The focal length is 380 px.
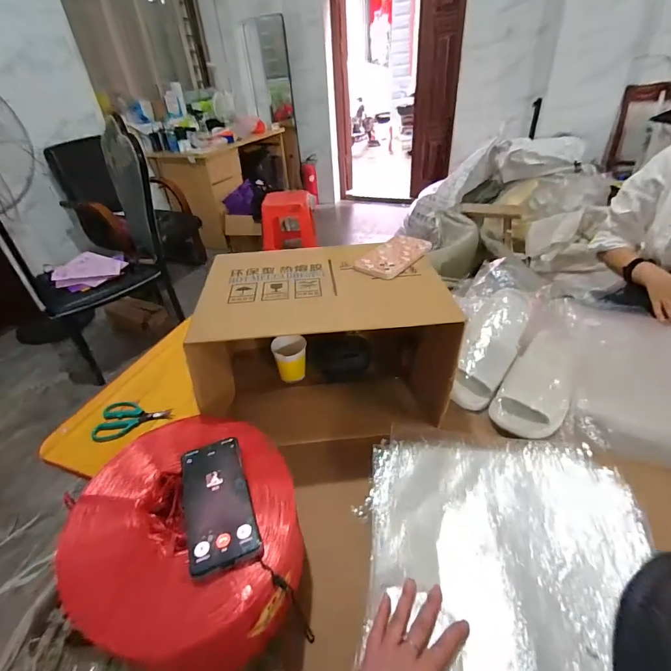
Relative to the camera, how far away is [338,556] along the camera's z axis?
0.555 meters

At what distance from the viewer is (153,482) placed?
0.487 m

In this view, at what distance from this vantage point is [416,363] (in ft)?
2.332

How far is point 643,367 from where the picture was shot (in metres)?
0.766

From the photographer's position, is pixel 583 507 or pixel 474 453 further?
pixel 474 453

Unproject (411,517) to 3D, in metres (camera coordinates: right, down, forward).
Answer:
(0.106, 0.256, 0.527)

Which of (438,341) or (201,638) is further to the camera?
(438,341)

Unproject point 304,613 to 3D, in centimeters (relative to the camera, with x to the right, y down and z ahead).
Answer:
(-3.9, 34.7, 46.9)

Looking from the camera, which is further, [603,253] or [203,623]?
[603,253]

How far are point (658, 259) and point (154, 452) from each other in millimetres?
1302

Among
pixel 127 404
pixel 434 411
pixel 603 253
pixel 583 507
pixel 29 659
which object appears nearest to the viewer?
pixel 29 659

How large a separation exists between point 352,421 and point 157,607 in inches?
18.85

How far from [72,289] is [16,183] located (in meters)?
0.962

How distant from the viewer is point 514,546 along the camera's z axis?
497 millimetres

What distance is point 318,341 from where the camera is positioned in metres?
0.808

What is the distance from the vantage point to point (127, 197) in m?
1.782

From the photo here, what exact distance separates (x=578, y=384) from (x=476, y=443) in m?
0.319

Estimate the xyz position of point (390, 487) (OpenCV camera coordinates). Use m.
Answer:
(0.081, 0.224, 0.555)

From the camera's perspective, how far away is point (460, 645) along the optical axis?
1.384 feet

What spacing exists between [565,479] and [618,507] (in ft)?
0.213

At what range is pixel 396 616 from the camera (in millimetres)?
443

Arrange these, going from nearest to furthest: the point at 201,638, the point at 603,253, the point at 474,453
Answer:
1. the point at 201,638
2. the point at 474,453
3. the point at 603,253

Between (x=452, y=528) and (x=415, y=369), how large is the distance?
0.922ft
